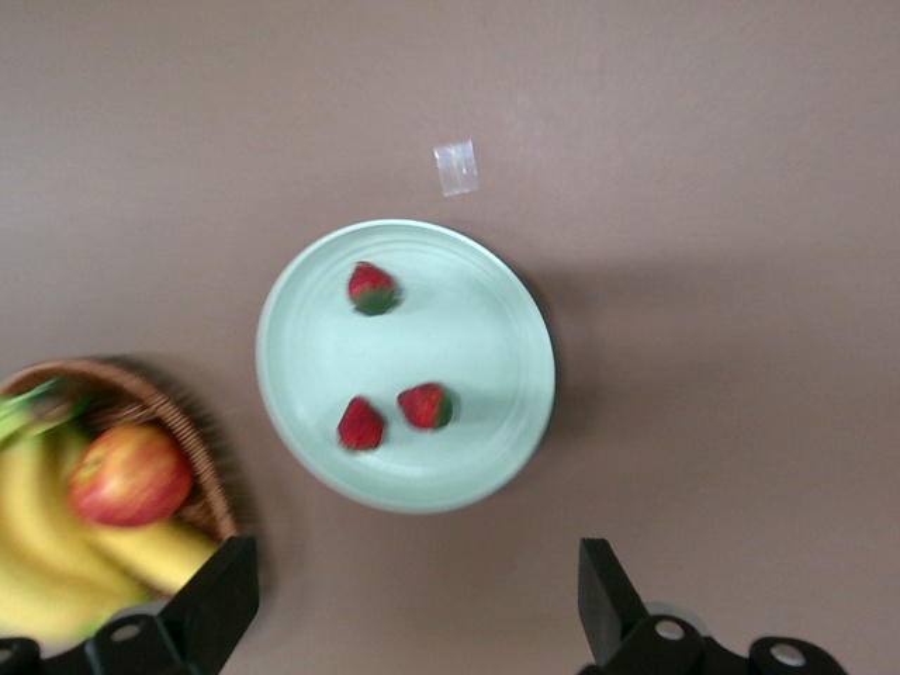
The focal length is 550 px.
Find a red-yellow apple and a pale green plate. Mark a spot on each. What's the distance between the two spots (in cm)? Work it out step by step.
Red-yellow apple: pixel (128, 476), depth ≈ 36.1 cm
Pale green plate: pixel (471, 303), depth ≈ 35.3 cm
Offset across the image ≈ 25.6 cm
Depth offset = 36.1 - 35.3 = 0.8 cm
Distance = sqrt(offset across the image^2 + depth offset^2) = sqrt(25.6^2 + 0.8^2) = 25.6 cm
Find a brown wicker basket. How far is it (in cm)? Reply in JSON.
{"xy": [148, 400], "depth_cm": 38.2}
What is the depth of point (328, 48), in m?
0.332
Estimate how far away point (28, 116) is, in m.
0.380
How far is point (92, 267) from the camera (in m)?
0.403
